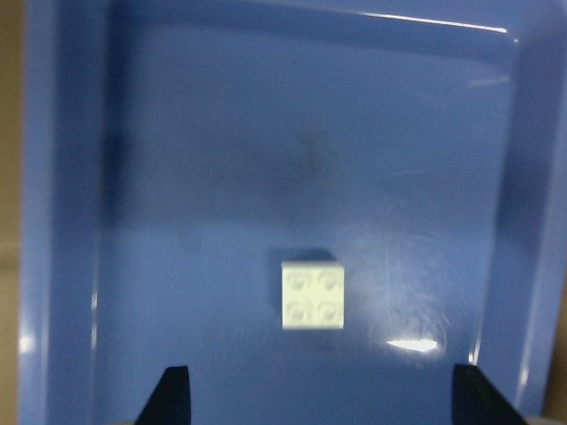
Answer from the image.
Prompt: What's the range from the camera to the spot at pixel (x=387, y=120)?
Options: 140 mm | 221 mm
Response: 221 mm

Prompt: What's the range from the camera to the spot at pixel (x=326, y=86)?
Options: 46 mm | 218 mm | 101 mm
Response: 218 mm

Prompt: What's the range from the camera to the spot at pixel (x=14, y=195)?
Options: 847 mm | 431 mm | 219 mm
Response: 219 mm

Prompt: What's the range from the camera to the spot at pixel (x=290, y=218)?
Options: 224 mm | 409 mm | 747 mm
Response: 224 mm

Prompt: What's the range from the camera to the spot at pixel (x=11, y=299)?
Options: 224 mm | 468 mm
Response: 224 mm

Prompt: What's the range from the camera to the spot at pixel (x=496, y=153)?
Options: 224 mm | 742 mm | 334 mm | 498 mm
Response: 224 mm

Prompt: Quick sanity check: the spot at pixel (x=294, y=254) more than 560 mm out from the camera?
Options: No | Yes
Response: No

